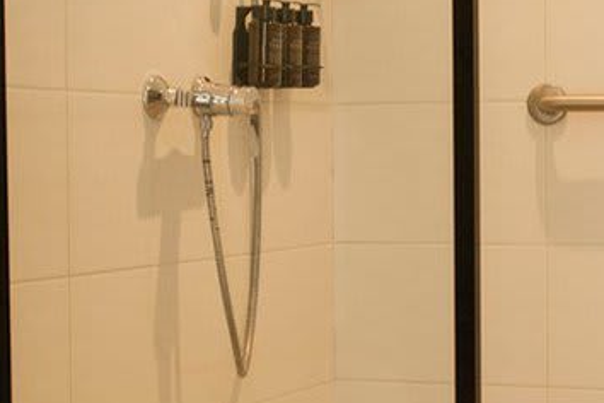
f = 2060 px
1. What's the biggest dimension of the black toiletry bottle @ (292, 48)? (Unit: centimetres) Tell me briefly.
Best guess, 15 centimetres.
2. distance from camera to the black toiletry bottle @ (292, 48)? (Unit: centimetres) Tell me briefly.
Approximately 383 centimetres.
